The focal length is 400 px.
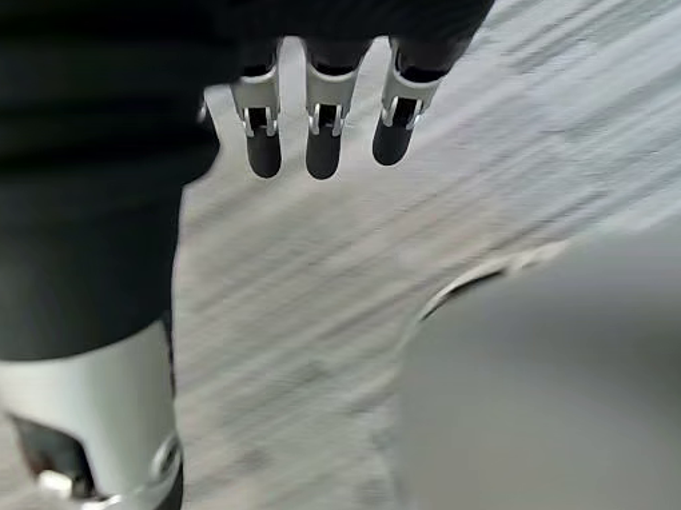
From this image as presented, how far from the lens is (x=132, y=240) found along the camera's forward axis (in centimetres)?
5.8

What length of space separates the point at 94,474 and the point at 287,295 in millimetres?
487

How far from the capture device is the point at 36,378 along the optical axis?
0.055 meters

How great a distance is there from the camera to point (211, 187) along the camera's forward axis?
548 millimetres

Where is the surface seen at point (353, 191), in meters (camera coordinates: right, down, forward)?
(0.016, -0.084, 0.547)

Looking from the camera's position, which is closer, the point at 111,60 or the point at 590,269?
the point at 111,60

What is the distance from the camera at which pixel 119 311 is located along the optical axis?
2.33 inches

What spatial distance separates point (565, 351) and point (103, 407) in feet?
0.753

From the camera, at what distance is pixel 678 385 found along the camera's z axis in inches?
7.36

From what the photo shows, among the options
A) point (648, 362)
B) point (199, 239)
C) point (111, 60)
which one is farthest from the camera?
point (199, 239)

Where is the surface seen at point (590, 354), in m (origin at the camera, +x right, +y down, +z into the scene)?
(0.127, 0.051, 0.218)

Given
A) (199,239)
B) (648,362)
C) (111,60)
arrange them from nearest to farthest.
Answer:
(111,60) < (648,362) < (199,239)

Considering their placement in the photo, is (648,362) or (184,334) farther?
(184,334)

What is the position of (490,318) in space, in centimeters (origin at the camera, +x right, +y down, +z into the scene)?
(9.8, 4.2, 27.7)

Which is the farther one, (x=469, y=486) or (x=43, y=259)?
(x=469, y=486)

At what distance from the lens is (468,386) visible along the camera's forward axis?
255 millimetres

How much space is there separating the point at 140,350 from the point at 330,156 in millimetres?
134

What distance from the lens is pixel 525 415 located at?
21.9cm

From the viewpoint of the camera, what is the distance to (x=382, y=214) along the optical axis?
546 millimetres

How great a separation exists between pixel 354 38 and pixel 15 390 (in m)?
0.080

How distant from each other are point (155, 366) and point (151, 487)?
25 millimetres

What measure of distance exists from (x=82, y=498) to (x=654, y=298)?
256mm

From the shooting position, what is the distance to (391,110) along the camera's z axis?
15.3 centimetres
